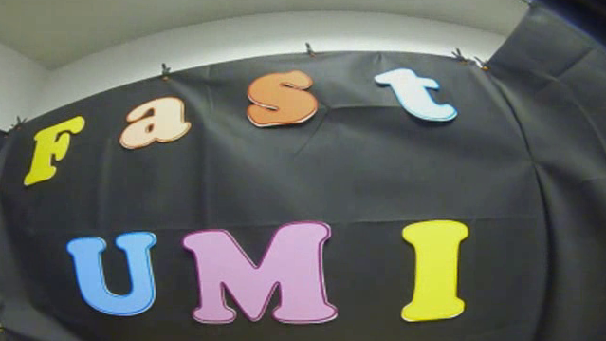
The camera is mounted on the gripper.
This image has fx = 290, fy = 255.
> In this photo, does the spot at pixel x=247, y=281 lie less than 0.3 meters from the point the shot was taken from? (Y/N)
N
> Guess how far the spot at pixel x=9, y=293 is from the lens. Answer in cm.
Around 44.0 centimeters
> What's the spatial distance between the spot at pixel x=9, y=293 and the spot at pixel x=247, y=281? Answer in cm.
Around 80.5 centimeters
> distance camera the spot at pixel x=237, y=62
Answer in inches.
Around 32.8 inches
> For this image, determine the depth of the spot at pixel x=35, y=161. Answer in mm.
Around 665 millimeters
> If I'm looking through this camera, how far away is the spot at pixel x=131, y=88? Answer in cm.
Around 83.3 centimeters
